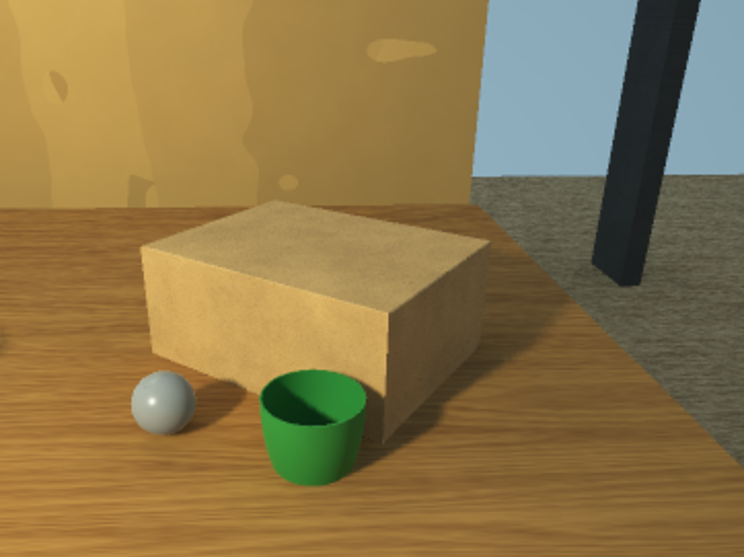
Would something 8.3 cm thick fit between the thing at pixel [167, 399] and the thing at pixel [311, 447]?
no
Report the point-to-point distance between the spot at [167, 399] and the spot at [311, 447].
about 9.8 cm
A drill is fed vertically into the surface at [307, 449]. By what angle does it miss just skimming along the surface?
about 5 deg
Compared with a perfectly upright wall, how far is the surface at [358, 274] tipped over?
about 90 deg
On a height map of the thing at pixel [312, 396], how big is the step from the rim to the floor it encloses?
about 4.1 cm
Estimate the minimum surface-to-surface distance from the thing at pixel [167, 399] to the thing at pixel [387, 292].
about 4.5 cm
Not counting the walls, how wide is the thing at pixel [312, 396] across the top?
about 5.9 cm
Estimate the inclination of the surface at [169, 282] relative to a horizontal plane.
about 90 deg
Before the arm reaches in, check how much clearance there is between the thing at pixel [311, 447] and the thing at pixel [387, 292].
about 0.5 cm
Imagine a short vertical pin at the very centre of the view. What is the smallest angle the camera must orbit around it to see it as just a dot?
about 68 deg
